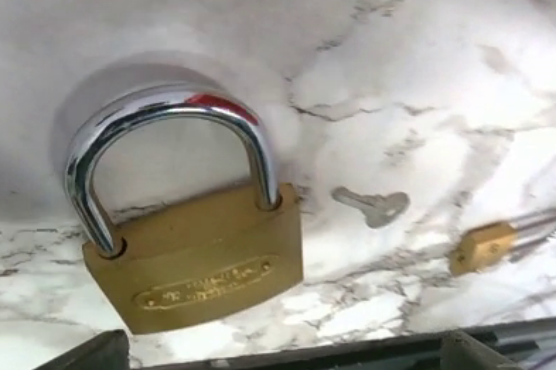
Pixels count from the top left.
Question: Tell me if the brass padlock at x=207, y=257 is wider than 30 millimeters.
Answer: yes

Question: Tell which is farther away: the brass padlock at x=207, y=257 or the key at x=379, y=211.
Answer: the key

